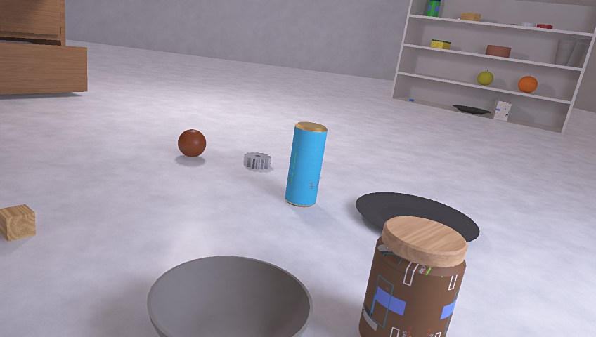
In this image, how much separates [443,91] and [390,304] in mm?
2210

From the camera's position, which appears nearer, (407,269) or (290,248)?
(407,269)

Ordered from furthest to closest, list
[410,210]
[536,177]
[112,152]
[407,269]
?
[536,177]
[112,152]
[410,210]
[407,269]

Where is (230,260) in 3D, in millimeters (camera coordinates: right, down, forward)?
(-69, 96, 446)

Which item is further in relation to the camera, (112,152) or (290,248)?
(112,152)

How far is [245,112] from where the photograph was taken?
142.2 centimetres

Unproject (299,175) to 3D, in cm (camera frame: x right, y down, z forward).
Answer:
(0.2, 1.2, 69.2)

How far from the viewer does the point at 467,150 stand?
1337 millimetres

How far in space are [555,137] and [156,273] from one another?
1889mm

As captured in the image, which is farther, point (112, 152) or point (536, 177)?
point (536, 177)

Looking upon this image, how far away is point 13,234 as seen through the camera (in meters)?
0.49

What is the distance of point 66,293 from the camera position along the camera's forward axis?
1.370 ft

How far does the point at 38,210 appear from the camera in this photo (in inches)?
22.54

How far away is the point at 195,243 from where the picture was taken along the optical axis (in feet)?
1.79

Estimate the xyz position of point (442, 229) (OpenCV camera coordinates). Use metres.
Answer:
(0.133, 0.056, 0.398)

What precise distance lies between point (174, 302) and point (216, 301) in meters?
0.04

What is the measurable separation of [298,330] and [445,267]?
0.450 feet

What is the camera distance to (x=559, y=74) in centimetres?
208.6

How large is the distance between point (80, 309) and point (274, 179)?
46.6 cm

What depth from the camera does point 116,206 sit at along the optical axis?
0.62 meters

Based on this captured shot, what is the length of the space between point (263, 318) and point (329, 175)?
50.4 cm

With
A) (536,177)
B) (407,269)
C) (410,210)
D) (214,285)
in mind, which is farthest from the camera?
(536,177)

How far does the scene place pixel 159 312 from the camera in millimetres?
375
